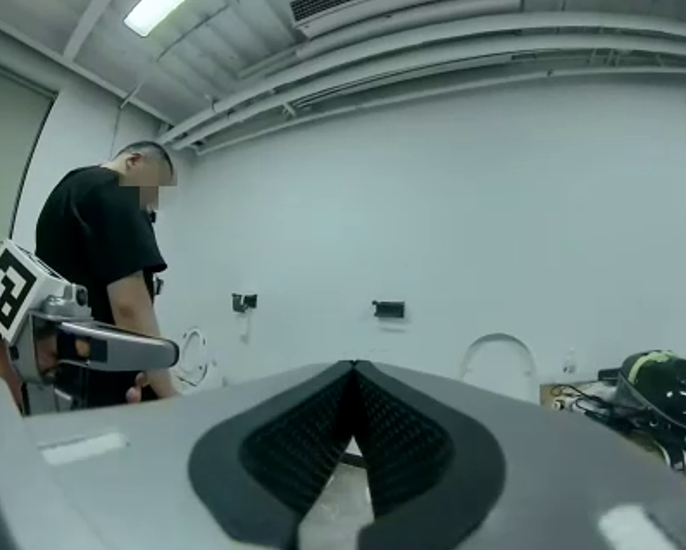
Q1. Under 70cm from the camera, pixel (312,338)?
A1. no

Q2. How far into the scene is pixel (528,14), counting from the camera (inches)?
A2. 28.2in

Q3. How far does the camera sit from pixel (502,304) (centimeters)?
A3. 123.6cm

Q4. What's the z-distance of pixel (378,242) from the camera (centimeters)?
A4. 158.0cm

